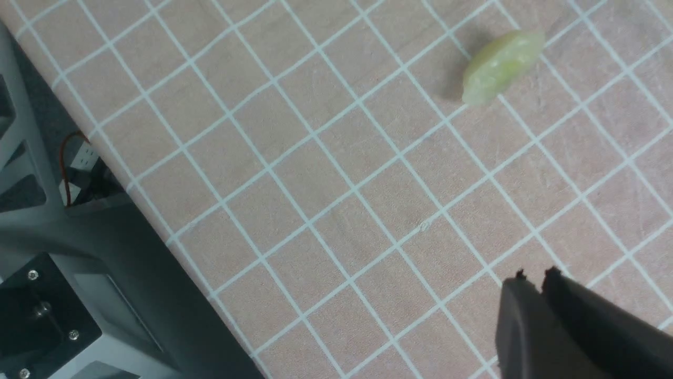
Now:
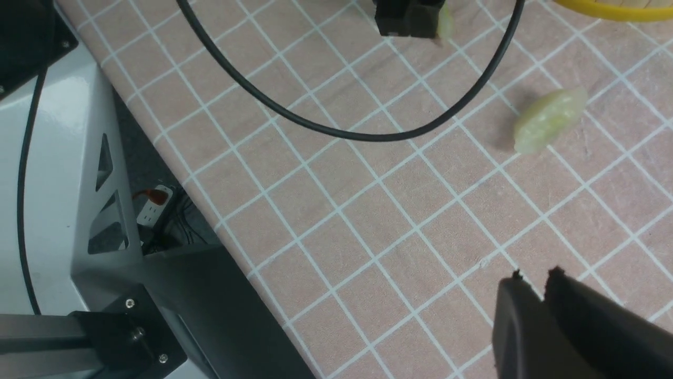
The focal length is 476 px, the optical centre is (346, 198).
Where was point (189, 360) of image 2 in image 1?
[105, 334]
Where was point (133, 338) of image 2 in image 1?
[37, 314]
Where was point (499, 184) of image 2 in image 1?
[444, 139]
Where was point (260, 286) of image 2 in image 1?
[181, 254]
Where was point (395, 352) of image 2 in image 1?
[330, 322]
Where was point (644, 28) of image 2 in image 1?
out of view
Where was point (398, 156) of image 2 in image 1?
[336, 107]
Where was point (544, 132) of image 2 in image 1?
[496, 80]
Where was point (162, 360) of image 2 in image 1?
[72, 336]
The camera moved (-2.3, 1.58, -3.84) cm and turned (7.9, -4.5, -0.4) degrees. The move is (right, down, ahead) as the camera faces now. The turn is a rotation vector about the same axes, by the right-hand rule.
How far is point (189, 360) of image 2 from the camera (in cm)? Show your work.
Match in image 1: (105, 334)
Lens distortion: small
Corrected for the turn = (105, 334) rotated by (-7.9, 4.5, 0.4) degrees = (139, 400)
Disparity in x = 139 - 189 = -50 px
Pixels from centre = 139 - 346 = -207 px
Depth = (focal length * move right - pixels from centre * move ahead) / disparity = (476 * (-2.3) - (-207) * (-3.84)) / (-50) = (-1094.8 - 794.88) / (-50) = -1889.68 / (-50) = 37.8 cm
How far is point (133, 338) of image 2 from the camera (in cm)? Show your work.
Match in image 1: (37, 314)
Lens distortion: small
Corrected for the turn = (37, 314) rotated by (-7.9, 4.5, 0.4) degrees = (75, 377)
Disparity in x = 75 - 133 = -58 px
Pixels from centre = 75 - 346 = -271 px
Depth = (focal length * move right - pixels from centre * move ahead) / disparity = (476 * (-2.3) - (-271) * (-3.84)) / (-58) = (-1094.8 - 1040.64) / (-58) = -2135.44 / (-58) = 36.8 cm
